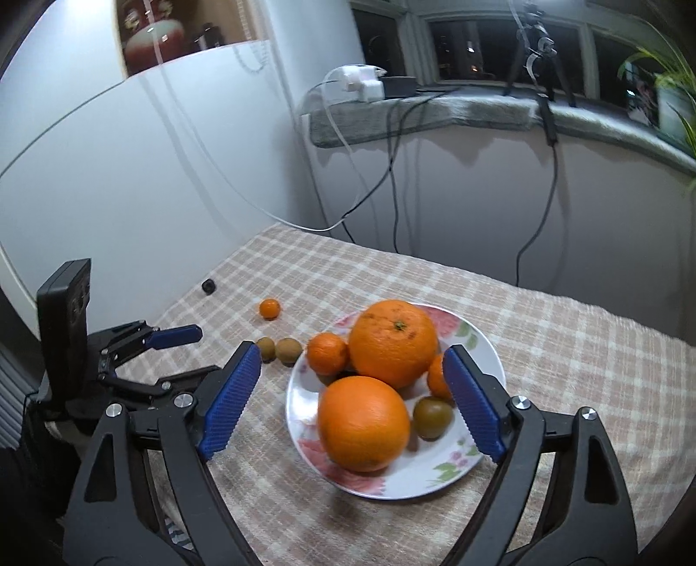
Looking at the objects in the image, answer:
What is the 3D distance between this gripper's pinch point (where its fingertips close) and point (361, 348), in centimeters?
7.5

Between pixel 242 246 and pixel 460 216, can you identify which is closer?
pixel 460 216

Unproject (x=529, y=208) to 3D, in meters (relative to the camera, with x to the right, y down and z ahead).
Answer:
(0.280, -0.103, 0.341)

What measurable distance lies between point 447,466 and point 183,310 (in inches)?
16.76

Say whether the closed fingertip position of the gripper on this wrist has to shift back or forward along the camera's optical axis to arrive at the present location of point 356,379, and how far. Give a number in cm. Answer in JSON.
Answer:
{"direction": "forward", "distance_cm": 5.2}

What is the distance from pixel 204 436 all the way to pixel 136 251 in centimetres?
42.4

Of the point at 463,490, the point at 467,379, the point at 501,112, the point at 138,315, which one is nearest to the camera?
the point at 467,379

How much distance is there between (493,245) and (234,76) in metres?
0.57

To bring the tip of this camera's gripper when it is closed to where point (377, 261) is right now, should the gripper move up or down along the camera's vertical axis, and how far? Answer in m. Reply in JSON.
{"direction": "up", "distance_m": 0.055}

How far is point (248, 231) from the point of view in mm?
514

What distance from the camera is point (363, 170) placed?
50.4 cm

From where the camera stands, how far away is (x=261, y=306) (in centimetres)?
32.7

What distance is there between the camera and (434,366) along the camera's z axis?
0.625ft

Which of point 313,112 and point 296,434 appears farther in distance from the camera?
point 313,112

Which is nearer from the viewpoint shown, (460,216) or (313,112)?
(460,216)

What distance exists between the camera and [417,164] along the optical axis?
425 millimetres

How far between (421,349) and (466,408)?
0.11m

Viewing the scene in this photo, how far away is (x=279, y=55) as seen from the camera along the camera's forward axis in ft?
1.34

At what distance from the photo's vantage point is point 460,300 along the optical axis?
28.6 centimetres

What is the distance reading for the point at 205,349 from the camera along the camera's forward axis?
0.30 metres

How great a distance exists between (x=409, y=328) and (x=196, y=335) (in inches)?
7.72

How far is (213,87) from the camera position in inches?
13.75

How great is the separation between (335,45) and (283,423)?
2.557ft

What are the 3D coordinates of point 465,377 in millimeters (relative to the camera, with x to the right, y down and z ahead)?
(43, 38, 89)

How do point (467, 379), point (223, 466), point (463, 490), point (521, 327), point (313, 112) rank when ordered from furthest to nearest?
point (313, 112)
point (521, 327)
point (223, 466)
point (463, 490)
point (467, 379)

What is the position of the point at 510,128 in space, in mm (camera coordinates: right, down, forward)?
(222, -203, 282)

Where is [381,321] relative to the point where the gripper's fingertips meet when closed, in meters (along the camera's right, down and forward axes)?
(0.023, -0.001, 0.075)
